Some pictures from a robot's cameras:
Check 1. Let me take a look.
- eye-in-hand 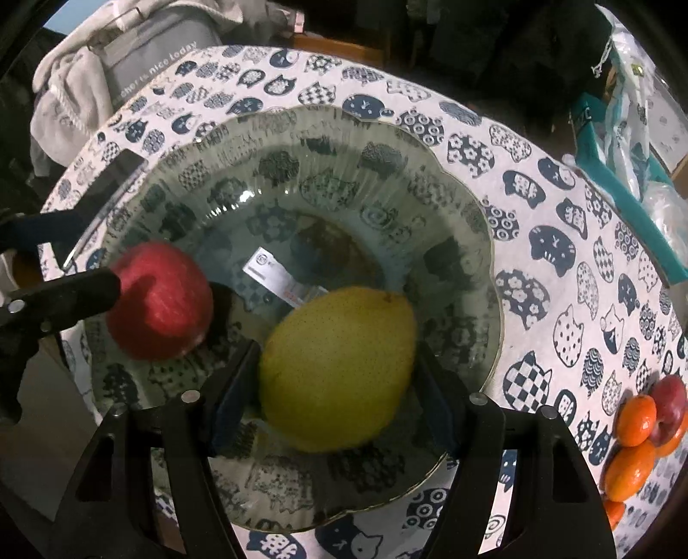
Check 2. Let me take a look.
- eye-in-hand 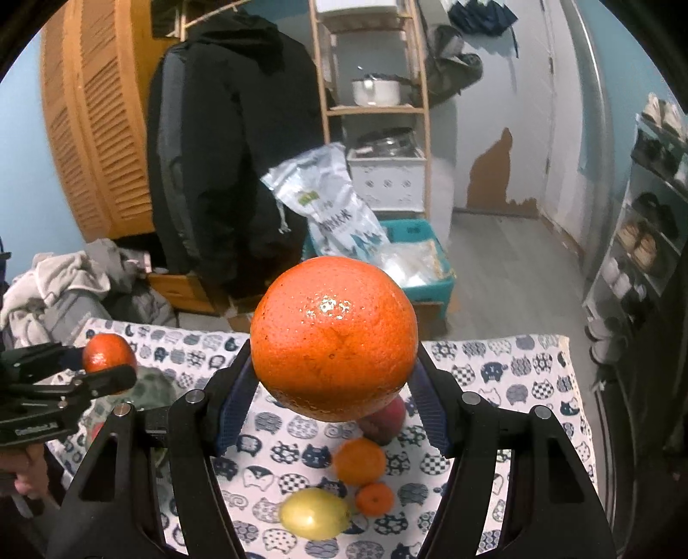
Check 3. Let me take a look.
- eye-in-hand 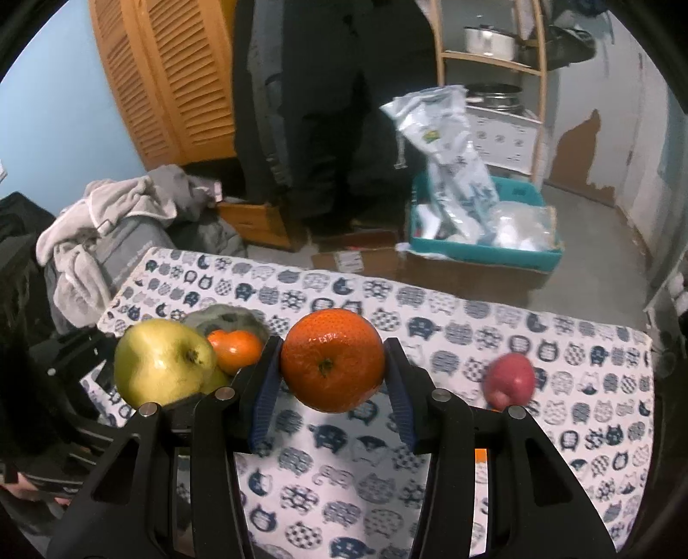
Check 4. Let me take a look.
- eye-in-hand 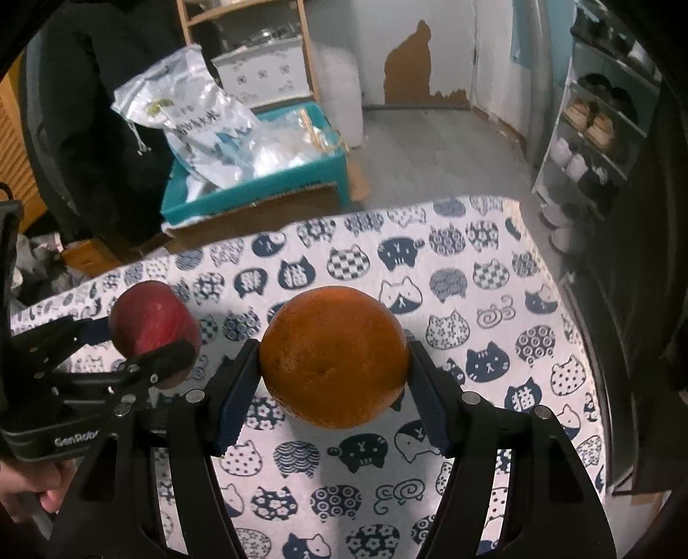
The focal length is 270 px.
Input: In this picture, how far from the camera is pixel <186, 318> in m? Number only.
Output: 0.150
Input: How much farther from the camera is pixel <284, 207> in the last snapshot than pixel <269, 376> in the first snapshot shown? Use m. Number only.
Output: 0.370
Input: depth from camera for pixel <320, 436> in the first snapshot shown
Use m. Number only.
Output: 0.087
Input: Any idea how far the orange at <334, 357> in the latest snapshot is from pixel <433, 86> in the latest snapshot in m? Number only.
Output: 1.693
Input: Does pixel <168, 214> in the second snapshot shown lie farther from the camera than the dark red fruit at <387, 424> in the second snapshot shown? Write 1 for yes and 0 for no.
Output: 1
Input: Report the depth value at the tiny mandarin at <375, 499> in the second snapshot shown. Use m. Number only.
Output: 0.216
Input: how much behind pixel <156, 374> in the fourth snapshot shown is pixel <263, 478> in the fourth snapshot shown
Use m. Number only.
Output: 0.065
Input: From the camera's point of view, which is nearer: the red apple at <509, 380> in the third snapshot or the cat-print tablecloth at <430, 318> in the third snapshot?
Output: red apple
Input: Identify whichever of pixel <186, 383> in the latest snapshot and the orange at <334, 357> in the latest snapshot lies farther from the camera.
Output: pixel <186, 383> in the latest snapshot
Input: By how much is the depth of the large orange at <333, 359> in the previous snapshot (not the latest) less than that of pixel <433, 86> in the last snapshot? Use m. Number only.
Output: 1.080
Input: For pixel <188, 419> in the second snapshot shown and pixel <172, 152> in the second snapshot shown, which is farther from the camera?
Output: pixel <172, 152> in the second snapshot shown
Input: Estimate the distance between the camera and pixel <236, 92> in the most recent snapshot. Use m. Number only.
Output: 0.506
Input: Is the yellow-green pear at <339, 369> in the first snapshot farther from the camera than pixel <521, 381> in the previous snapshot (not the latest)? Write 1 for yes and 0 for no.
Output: 0
